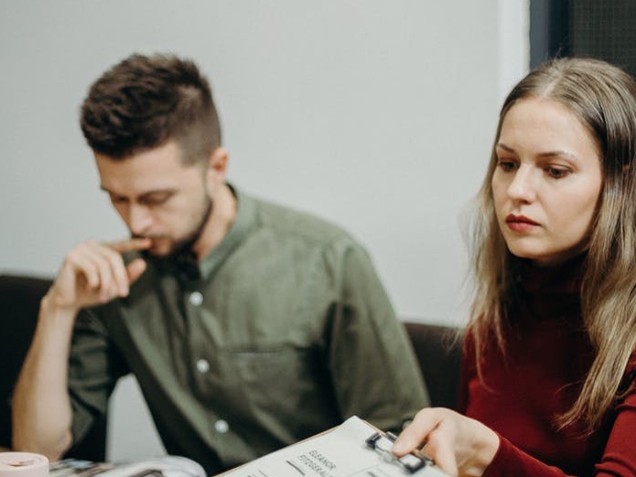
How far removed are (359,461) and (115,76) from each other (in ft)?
2.95

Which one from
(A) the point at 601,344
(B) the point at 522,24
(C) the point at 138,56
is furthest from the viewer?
(B) the point at 522,24

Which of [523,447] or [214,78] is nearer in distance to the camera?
[523,447]

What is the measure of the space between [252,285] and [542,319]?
0.58 m

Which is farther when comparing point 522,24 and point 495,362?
point 522,24

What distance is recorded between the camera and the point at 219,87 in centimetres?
240

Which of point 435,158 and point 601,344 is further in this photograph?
point 435,158

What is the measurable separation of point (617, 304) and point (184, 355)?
798 millimetres

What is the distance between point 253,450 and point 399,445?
0.68 metres

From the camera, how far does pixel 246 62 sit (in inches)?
92.2

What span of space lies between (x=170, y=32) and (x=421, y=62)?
2.59ft

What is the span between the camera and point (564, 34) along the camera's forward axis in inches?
73.0

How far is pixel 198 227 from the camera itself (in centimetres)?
165

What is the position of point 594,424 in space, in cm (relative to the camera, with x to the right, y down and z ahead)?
(35, 24, 118)

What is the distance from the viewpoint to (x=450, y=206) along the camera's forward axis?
204 centimetres

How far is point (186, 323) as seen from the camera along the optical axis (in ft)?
5.52

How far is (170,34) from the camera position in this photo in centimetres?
249

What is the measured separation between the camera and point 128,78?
1.60m

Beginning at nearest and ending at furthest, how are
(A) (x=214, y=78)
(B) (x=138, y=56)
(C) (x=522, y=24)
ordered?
(B) (x=138, y=56), (C) (x=522, y=24), (A) (x=214, y=78)

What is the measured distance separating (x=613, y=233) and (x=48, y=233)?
2.03m

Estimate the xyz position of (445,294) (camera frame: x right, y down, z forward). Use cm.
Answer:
(28, 12, 206)

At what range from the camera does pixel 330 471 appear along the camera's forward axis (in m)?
0.98

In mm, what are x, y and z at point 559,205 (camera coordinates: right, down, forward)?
(314, -43, 1204)
